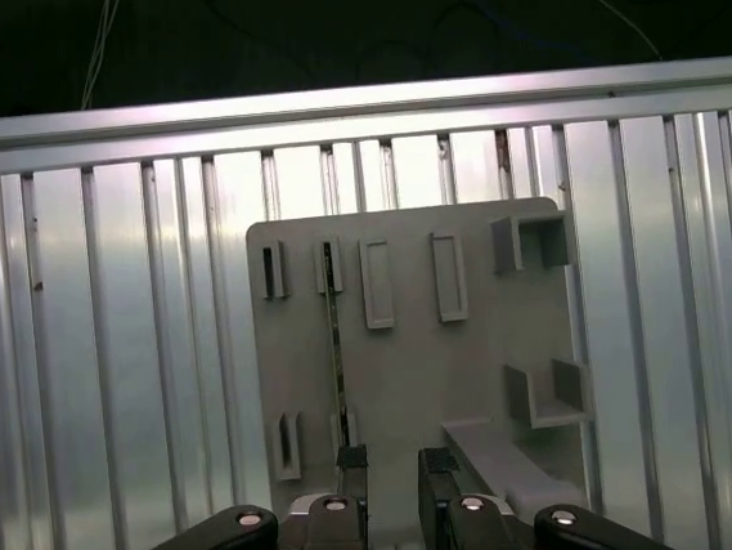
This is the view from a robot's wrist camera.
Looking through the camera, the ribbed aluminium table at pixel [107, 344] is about 33.3 cm away.
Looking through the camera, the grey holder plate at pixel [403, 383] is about 33.2 cm away.
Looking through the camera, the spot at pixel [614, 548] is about 9.9 cm away.
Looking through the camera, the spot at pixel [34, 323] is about 33.1 cm away.
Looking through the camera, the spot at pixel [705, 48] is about 121.2 cm away.
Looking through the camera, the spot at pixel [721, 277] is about 35.0 cm away.
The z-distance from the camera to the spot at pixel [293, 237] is 33.1 cm.
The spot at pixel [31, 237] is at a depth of 33.6 cm.
